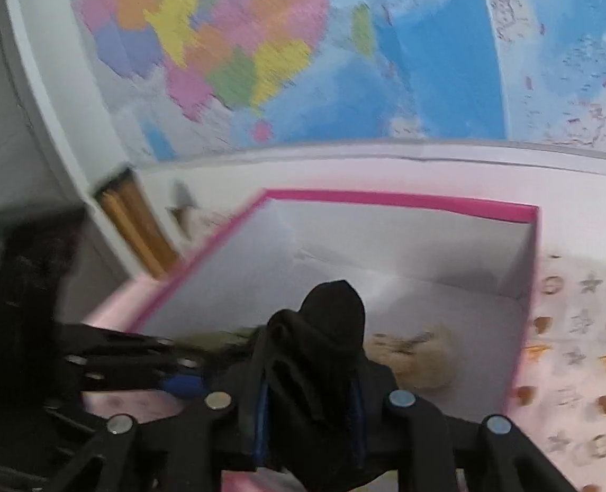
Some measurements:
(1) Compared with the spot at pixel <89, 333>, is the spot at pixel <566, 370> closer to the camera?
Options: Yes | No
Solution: No
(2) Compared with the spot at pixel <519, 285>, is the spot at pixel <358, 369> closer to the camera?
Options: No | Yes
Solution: Yes
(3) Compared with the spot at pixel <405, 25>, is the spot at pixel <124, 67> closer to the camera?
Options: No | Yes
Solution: No
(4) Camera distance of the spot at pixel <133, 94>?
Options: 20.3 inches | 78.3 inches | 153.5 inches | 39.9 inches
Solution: 20.3 inches
